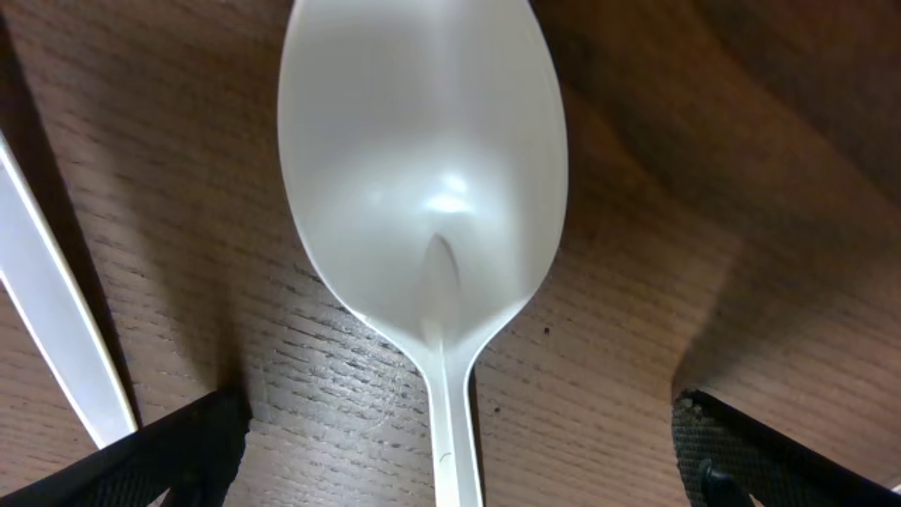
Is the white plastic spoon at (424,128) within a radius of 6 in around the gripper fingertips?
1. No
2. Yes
2.
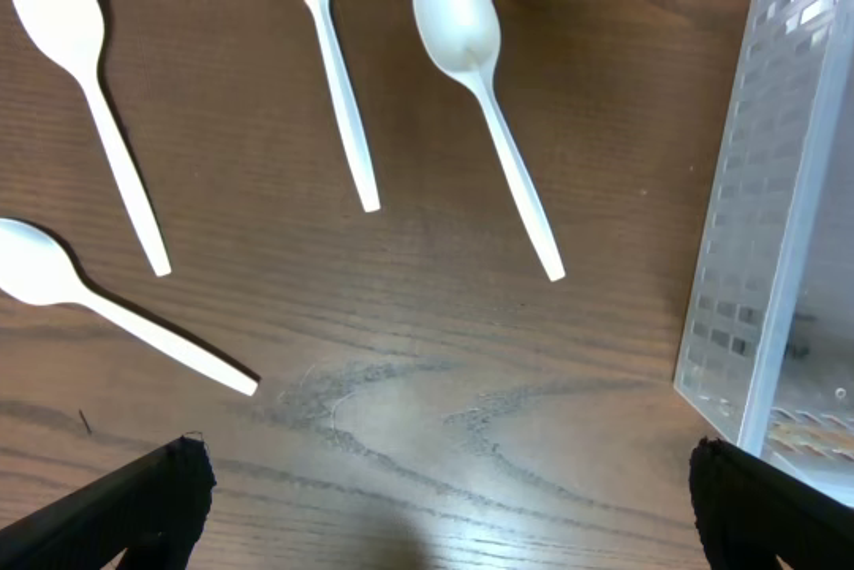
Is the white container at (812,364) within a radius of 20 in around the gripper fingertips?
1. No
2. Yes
2.
